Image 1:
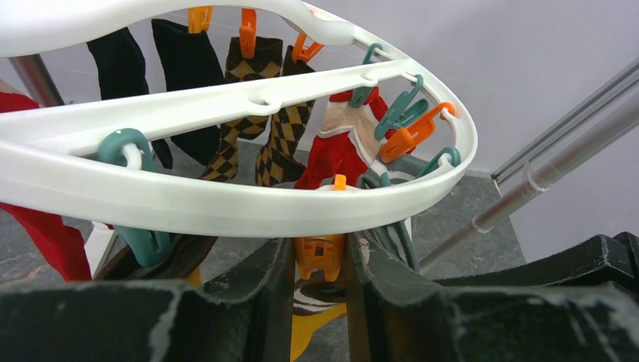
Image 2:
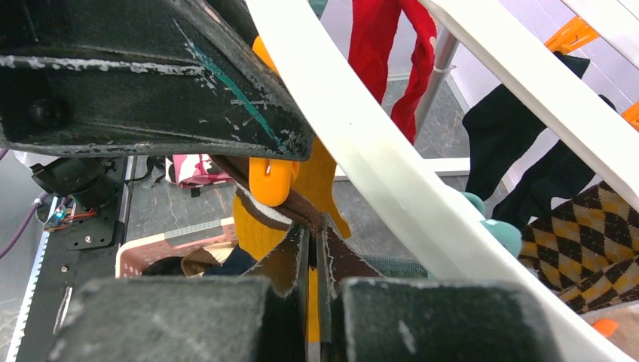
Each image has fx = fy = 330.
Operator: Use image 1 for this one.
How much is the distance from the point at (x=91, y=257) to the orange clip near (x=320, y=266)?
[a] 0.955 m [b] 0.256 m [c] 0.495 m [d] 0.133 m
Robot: c
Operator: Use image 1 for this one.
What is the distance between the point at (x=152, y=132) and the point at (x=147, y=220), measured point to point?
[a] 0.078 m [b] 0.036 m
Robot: b
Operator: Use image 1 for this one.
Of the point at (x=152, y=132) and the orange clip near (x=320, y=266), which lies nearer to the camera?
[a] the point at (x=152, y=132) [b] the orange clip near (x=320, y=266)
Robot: a
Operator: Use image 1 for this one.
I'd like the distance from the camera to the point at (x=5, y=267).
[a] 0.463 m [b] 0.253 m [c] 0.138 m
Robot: a
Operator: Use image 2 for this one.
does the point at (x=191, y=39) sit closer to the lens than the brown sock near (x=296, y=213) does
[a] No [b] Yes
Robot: b
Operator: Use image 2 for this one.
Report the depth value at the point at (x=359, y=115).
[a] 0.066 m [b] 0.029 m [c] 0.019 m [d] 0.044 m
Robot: a
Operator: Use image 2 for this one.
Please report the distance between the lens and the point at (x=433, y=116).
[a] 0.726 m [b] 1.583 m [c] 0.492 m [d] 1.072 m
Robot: a
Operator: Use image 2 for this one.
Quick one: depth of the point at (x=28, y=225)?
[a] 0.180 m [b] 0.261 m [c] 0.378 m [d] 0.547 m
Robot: d
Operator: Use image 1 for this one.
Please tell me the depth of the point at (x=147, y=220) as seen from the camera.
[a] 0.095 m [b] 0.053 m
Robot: a
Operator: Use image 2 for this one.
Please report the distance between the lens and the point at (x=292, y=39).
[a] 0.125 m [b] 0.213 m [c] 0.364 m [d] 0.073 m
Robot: d
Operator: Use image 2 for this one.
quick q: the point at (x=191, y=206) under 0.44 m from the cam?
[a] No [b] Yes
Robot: a
